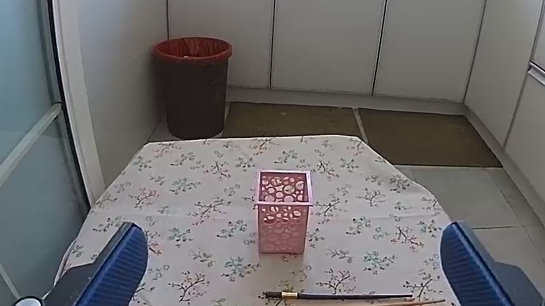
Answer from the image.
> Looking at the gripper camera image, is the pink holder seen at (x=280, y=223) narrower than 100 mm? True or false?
true
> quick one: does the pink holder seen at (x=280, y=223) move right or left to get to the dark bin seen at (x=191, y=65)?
left
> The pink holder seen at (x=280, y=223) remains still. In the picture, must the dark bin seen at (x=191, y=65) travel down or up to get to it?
down
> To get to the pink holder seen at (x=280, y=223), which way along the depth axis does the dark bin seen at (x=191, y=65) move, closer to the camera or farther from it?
closer
